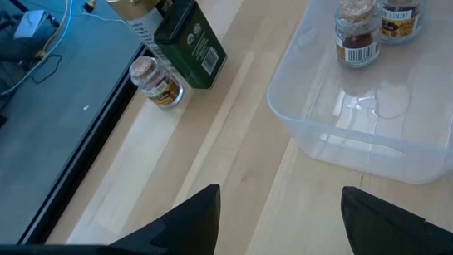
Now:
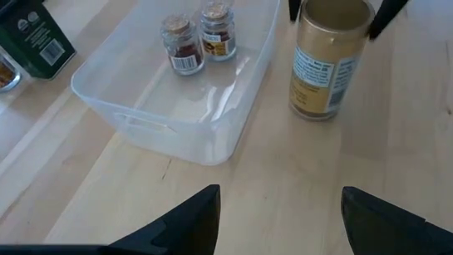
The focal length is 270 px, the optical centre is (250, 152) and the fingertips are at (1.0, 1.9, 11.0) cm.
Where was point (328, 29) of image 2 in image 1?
out of view
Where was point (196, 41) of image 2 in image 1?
[377, 23]
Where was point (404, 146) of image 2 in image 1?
out of view
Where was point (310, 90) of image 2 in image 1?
out of view
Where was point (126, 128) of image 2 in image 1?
[320, 144]
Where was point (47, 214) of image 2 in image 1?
[240, 233]
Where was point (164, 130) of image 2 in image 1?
[384, 150]
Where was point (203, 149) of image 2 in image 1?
[426, 169]
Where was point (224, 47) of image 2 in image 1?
[411, 25]
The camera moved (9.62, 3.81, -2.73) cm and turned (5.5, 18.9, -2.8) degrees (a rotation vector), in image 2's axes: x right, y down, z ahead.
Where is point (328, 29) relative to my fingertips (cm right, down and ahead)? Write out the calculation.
Same point in image 1: out of view, so can't triangulate
Depth ≈ 20.1 cm
Right of the camera = (x - centre x) * depth / focal length = (328 - 250) * 20.1 / 270 = 5.8 cm
Down from the camera = (y - centre y) * depth / focal length = (29 - 152) * 20.1 / 270 = -9.2 cm
From the fingertips = (right, down, depth) - fingertips = (5.8, -9.2, 20.1) - (1.0, 1.9, 11.0) = (4.8, -11.1, 9.1) cm
Would the fingertips close on that exact spot? no
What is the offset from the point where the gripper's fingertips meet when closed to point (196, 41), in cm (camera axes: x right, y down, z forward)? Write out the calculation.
Same point in image 1: (377, 23)
Lens distortion: small
Corrected for the turn = (377, 23) rotated by (-5.5, -18.9, 2.8) degrees = (282, 67)
Parallax in x = 282 - 196 = 86 px
Pixels from centre = 282 - 250 = 32 px
Depth = (focal length * move right - pixels from centre * move ahead) / parallax = (270 * 9.62 - 32 * (-2.73)) / 86 = (2597.4 - (-87.36)) / 86 = 2684.76 / 86 = 31.2 cm
Right of the camera = (x - centre x) * depth / focal length = (196 - 250) * 31.2 / 270 = -6.2 cm
Down from the camera = (y - centre y) * depth / focal length = (41 - 152) * 31.2 / 270 = -12.8 cm
From the fingertips = (right, down, depth) - fingertips = (-6.2, -12.8, 31.2) - (1.0, 1.9, 11.0) = (-7.2, -14.7, 20.2) cm
Would the fingertips close on that exact spot? no
